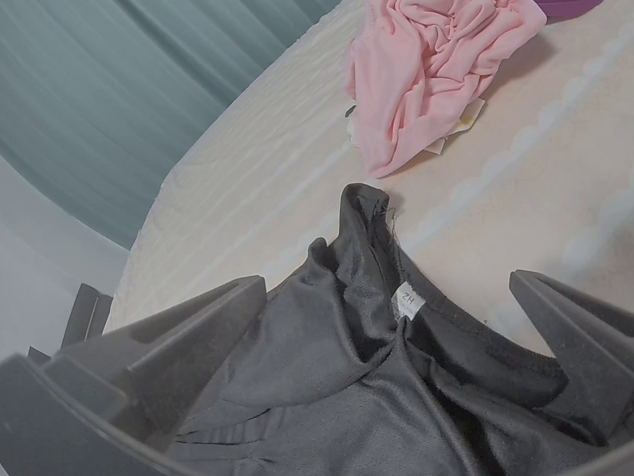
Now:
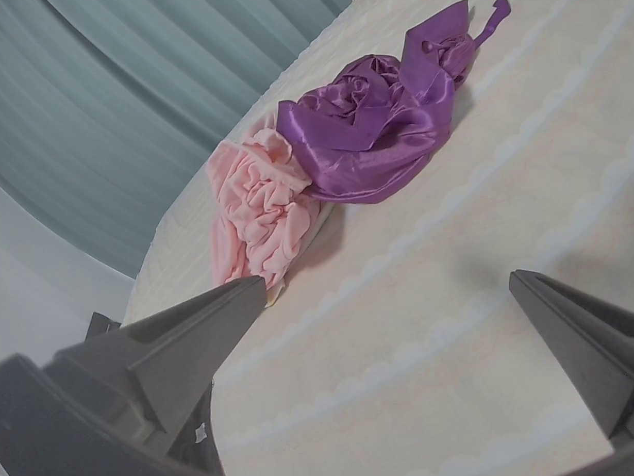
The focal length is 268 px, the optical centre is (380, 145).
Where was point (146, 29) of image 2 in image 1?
out of view
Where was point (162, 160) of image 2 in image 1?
[171, 114]
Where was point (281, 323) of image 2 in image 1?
[500, 141]
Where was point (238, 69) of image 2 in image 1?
[266, 19]
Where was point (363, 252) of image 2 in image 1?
[591, 45]
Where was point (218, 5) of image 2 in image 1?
out of view
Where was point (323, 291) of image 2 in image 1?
[558, 85]
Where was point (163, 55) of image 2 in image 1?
out of view
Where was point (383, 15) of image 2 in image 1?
out of view
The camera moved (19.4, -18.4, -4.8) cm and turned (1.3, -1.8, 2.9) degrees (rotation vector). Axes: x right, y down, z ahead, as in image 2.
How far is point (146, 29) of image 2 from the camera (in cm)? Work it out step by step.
Match in image 1: out of view, so can't triangulate
Estimated depth ≈ 106.4 cm
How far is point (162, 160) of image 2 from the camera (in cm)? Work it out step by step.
Match in image 1: (171, 114)
Lens distortion: too large to triangulate
Estimated depth ≈ 140.1 cm
